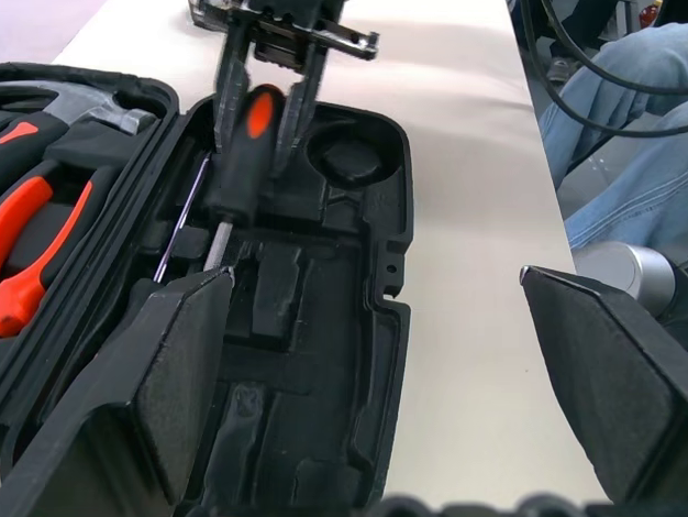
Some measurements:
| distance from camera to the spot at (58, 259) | 0.201 m |
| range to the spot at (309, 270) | 0.230 m |
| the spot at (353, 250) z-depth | 0.240 m |
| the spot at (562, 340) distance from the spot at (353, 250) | 0.160 m |
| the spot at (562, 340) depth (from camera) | 0.086 m |
